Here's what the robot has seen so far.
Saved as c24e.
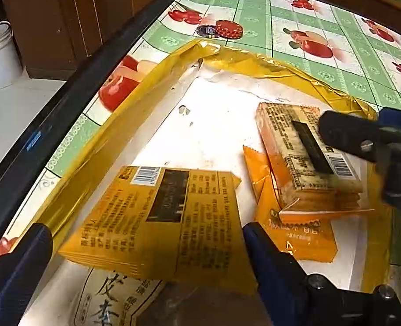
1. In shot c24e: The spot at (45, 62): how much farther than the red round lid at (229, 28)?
~99.9 cm
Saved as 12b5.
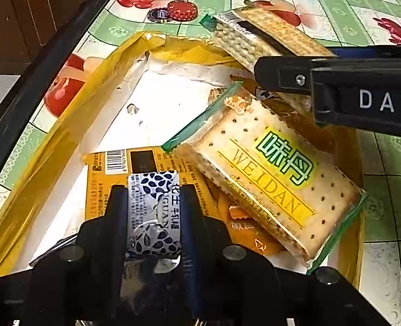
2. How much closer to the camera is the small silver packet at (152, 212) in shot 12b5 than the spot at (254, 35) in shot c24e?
23.0 cm
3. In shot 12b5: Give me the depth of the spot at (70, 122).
~18.6 cm
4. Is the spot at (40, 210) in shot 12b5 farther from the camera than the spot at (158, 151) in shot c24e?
no
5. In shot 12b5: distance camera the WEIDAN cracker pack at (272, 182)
~15.1 cm
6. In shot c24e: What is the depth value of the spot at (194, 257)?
~11.6 cm
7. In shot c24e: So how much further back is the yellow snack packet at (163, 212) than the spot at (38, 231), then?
~5.1 cm
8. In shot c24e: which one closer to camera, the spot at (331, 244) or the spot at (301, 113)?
the spot at (331, 244)
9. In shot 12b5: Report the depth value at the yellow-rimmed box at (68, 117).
~18.2 cm
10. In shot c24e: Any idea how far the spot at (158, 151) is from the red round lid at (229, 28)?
~22.5 cm
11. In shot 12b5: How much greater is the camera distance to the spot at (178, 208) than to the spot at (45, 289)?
~5.2 cm
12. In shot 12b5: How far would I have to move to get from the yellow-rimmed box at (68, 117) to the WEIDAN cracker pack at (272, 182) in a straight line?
~13.0 cm
